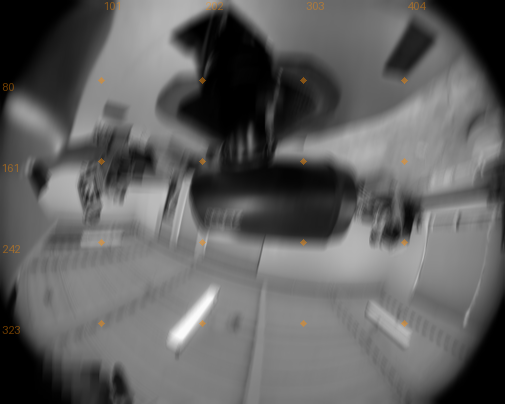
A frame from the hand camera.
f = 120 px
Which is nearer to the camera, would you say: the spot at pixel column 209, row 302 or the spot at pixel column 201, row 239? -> spot at pixel column 209, row 302
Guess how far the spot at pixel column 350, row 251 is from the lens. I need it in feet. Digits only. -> 7.9
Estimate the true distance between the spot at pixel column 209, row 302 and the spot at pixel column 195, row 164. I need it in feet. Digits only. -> 9.2
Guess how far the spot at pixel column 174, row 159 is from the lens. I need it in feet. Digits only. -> 7.7
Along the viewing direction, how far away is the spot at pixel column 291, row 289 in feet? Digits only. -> 7.6
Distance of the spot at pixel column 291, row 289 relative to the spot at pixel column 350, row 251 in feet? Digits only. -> 5.8
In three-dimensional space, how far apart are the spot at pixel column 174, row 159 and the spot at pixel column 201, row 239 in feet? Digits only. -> 6.9
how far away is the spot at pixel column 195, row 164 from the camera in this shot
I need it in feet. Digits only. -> 8.6
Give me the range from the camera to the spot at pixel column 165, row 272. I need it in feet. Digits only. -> 7.0
